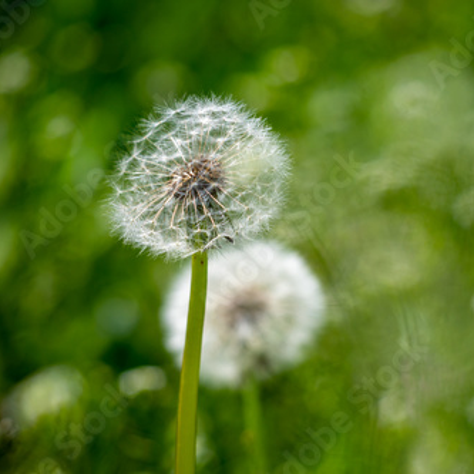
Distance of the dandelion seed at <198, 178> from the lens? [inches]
~10.4 in
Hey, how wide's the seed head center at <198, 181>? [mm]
~13 mm
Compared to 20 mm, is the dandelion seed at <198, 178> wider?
Yes
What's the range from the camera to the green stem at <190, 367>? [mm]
~231 mm
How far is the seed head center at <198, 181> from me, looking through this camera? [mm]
~264 mm
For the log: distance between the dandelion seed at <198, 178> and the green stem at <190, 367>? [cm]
~5.3 cm
